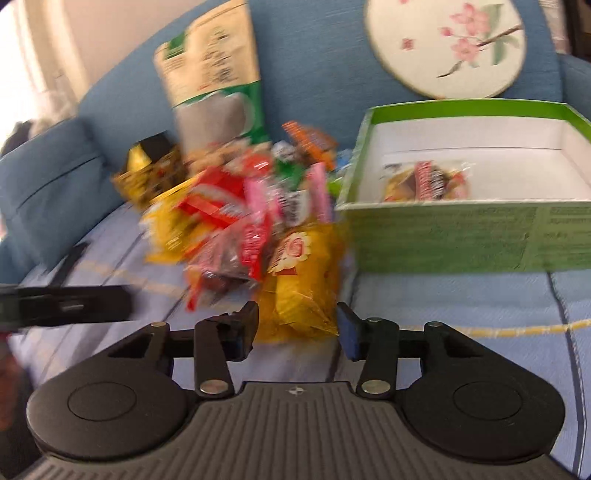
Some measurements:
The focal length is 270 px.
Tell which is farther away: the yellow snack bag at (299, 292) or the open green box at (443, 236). open green box
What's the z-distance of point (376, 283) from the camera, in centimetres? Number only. 19.8
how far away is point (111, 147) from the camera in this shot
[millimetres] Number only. 532
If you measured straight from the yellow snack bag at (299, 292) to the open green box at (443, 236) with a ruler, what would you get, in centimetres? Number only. 9.8
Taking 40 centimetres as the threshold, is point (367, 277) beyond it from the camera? No.
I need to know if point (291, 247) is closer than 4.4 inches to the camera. No.
